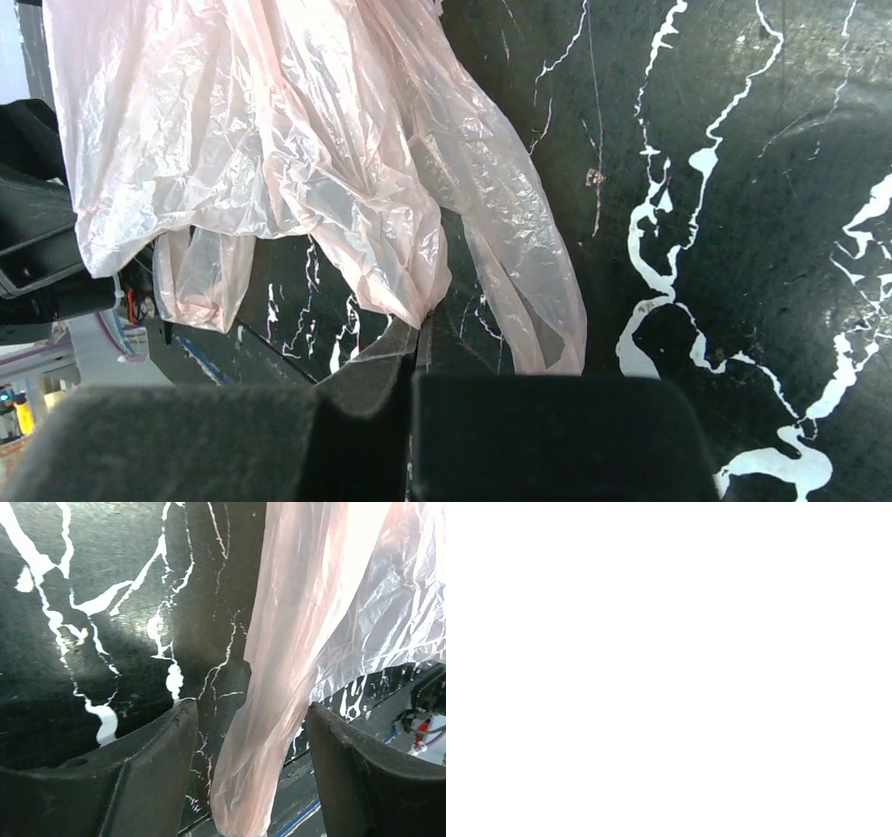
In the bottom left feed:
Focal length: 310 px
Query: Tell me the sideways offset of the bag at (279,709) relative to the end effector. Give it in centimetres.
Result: right by 1.4 centimetres
